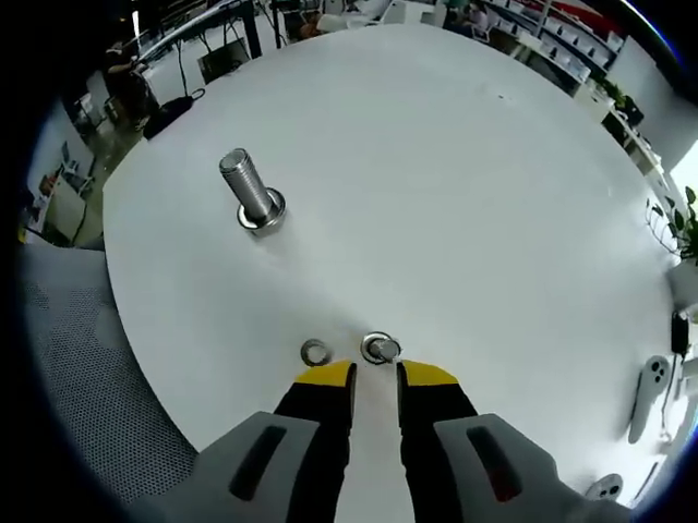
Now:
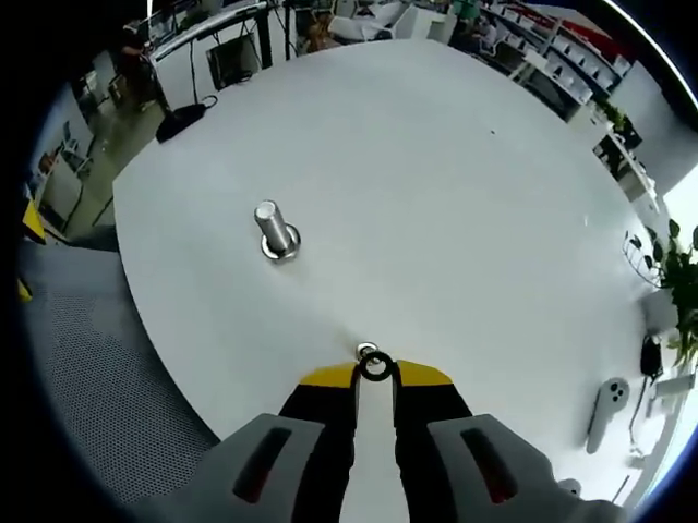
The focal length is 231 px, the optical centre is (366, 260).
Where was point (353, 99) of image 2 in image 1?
[347, 74]
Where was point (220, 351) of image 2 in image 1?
[195, 350]
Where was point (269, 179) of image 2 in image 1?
[255, 152]
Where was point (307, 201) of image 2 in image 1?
[296, 168]
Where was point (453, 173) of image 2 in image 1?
[463, 134]
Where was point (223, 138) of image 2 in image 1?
[209, 123]
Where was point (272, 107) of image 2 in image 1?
[260, 89]
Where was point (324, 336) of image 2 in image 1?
[318, 326]
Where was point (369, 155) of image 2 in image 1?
[366, 119]
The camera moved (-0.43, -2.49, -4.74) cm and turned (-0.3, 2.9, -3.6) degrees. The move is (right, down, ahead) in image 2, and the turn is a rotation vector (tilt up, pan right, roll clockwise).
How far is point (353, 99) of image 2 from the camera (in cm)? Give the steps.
Same point in image 1: (347, 74)
Lens distortion: too large to triangulate
Depth by eye ≈ 31.5 cm
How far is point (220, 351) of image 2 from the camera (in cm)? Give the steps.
Same point in image 1: (195, 350)
Lens distortion: too large to triangulate
Depth by eye ≈ 16.6 cm
